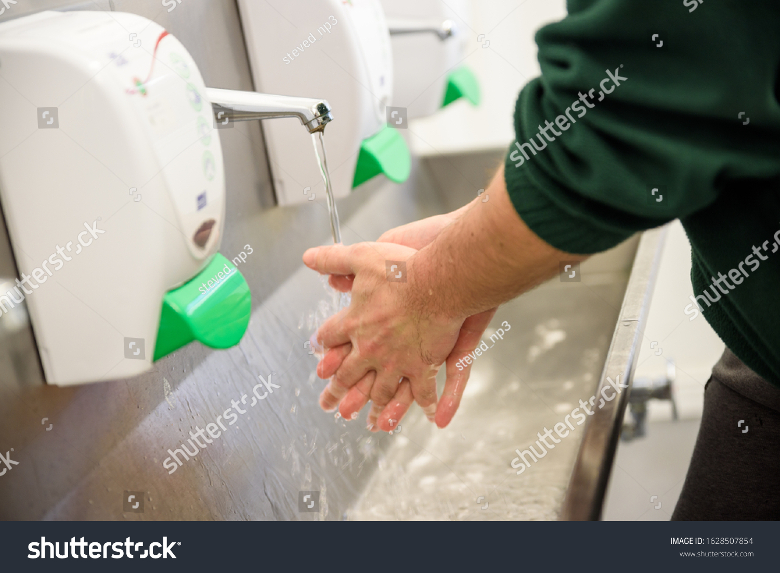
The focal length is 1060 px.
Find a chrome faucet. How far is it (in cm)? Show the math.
Position in the image: (268, 107)
Edge pixels: (206, 96), (332, 115)
Size in pixels = √((332 − 206)² + (115 − 96)²) = 127 px
Real size ≈ 11.5 cm
Depth = focal length × real size ÷ size in pixels = 1060 × 11.5 ÷ 127 = 96.0 cm
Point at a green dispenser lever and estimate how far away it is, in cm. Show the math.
Position in the image: (206, 309)
Edge pixels: (154, 351), (243, 279)
Size in pixels = √((243 − 154)² + (351 − 279)²) = 114 px
Real size ≈ 9.6 cm
Depth = focal length × real size ÷ size in pixels = 1060 × 9.6 ÷ 114 = 89.3 cm
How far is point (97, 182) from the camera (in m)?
0.83
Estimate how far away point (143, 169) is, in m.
0.82
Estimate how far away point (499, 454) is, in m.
1.36
